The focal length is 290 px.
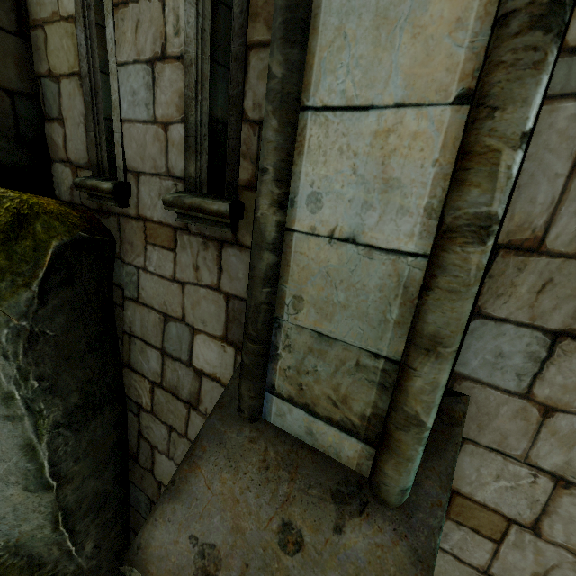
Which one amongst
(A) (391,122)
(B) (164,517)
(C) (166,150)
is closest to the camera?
(A) (391,122)

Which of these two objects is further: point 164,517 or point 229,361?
point 229,361

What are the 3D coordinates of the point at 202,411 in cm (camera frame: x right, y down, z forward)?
(-58, 85, 197)

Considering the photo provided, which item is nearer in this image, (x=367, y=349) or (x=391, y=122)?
(x=391, y=122)

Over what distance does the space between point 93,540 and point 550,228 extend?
3.68 m

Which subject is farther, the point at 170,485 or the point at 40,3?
the point at 40,3

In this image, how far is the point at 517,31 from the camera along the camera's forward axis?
1.66 feet

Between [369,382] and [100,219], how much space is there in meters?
2.27

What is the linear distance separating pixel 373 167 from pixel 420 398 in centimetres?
60

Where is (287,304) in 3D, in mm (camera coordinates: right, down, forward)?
(-1, 54, 938)

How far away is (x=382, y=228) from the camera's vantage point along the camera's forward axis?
733 millimetres

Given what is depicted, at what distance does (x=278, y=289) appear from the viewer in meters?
0.94

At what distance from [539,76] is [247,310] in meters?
0.89

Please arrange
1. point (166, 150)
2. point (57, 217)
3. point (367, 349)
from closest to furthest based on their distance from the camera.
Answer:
point (367, 349)
point (166, 150)
point (57, 217)

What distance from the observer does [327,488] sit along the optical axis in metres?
0.95

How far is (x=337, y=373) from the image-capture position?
0.90 metres

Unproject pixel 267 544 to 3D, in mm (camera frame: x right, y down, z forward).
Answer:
(-63, 802, 902)

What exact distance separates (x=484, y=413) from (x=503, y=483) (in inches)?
11.2

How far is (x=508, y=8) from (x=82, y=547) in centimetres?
376

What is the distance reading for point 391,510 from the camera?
877 millimetres

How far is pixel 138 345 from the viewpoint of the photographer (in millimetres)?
2232

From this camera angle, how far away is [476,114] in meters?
0.57

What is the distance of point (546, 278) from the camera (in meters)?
0.94
